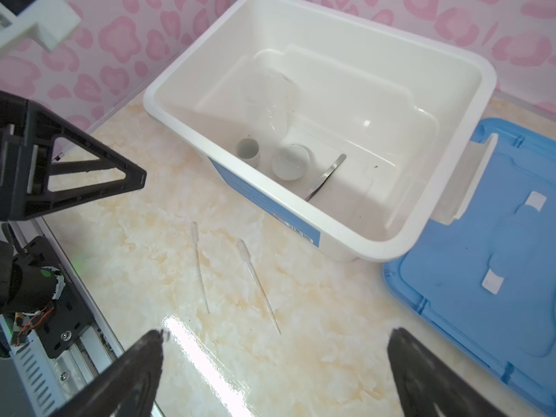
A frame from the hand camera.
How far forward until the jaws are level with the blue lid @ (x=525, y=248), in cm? 19.7 cm.
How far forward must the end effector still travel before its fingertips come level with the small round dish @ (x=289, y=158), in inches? 13.1 in.
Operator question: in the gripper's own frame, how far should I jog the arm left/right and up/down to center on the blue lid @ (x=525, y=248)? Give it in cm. Right by 34.5 cm, then down by 10.0 cm.
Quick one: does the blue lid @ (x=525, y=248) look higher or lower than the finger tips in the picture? Higher.
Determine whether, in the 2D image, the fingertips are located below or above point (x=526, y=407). Above.
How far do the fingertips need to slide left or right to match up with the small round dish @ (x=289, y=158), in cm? Right by 2.9 cm.
